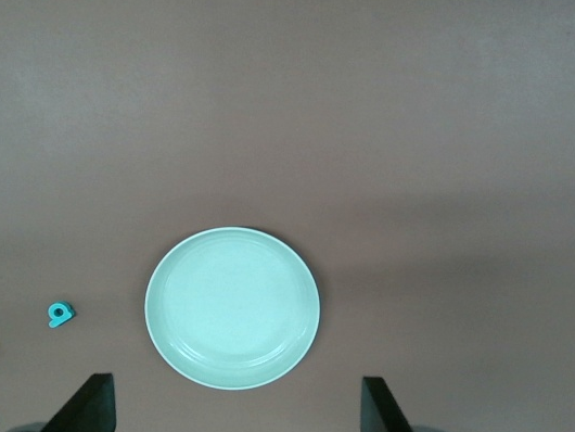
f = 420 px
Prompt: At which pixel can you see the green plate, and how far away, in meters? Answer 'can't see it' if you can't see it.
Response: 232,306, 0.491 m

Prompt: Estimate the camera's range to the spot at 13,402. Tell me briefly.
Response: That's 0.506 m.

Prompt: In this picture, how far from the camera is the spot at 426,70? Tell me briefly.
Response: About 0.457 m from the camera.

